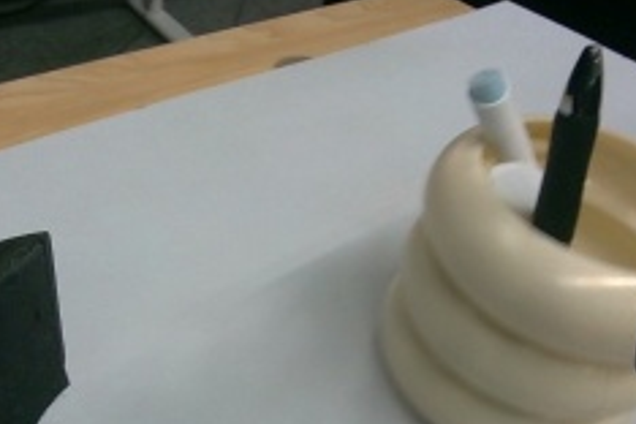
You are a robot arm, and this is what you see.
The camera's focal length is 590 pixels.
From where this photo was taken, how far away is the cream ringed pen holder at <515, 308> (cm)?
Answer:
About 17.5 cm
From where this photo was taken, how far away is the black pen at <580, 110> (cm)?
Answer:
About 14.9 cm
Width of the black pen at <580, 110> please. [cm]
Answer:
About 1.1 cm
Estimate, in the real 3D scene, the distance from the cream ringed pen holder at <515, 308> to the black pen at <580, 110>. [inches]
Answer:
About 2.4 in
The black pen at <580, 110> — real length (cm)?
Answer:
About 5.2 cm
